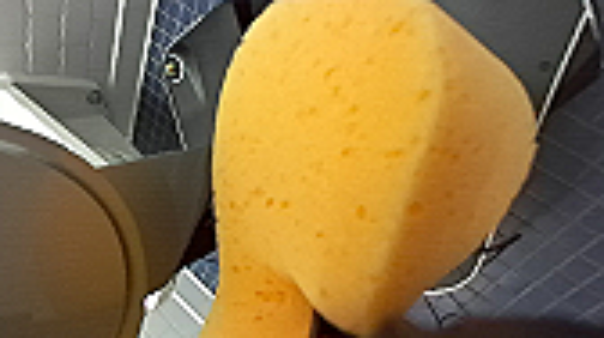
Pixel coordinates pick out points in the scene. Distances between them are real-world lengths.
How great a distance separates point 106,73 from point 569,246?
50.64 inches

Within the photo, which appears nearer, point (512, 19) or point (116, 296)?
point (116, 296)

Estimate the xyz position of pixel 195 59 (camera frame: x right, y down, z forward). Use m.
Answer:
(-0.189, -0.218, 0.607)

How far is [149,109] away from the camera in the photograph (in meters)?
1.13

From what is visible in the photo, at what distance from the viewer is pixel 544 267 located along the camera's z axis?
66.1 cm

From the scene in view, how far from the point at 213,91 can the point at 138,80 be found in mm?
654

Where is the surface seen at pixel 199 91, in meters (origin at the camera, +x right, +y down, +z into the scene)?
(-0.184, -0.158, 0.616)

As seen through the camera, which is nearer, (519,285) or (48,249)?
(48,249)

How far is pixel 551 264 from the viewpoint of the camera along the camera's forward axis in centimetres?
65.2

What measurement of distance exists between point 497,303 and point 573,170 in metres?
0.34

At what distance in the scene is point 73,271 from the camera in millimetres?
119

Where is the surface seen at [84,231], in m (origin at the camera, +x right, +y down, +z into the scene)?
(-0.082, 0.024, 0.123)

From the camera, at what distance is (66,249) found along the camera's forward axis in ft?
0.39

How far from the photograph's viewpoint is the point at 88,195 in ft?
0.42

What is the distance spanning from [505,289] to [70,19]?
1.27 meters

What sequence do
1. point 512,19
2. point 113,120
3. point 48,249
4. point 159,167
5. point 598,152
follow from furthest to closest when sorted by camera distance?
point 113,120 > point 598,152 > point 512,19 > point 159,167 > point 48,249

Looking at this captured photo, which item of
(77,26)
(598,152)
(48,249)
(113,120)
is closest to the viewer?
(48,249)

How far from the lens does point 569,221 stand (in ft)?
2.02

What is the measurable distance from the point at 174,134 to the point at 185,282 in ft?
1.72

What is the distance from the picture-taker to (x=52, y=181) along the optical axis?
12.0 cm

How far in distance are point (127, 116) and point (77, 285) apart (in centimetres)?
118.6

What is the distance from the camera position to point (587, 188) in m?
0.59

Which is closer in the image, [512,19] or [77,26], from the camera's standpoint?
[512,19]
